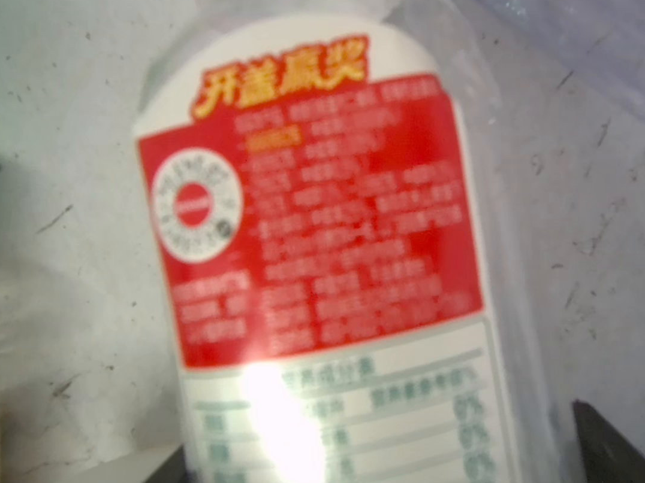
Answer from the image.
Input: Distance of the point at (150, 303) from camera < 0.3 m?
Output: Yes
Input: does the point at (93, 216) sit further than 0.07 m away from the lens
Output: Yes
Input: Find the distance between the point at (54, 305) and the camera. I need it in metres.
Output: 0.136
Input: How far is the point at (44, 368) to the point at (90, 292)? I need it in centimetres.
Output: 2.5
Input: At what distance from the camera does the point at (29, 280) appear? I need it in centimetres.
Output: 13.7
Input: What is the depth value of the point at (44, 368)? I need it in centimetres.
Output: 13.8
